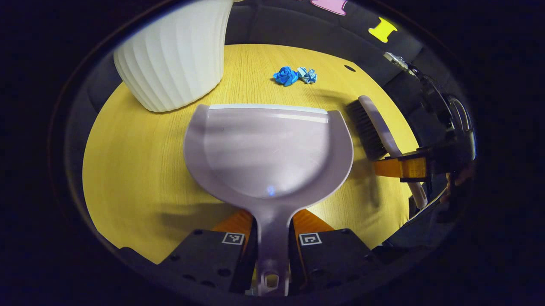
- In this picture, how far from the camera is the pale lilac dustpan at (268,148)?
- 0.169m
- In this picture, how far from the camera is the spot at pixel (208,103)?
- 0.204m
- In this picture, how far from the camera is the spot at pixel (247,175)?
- 0.155m
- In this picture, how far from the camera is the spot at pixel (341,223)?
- 0.153m
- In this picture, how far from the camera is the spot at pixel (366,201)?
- 0.172m
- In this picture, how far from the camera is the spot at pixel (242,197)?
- 0.135m
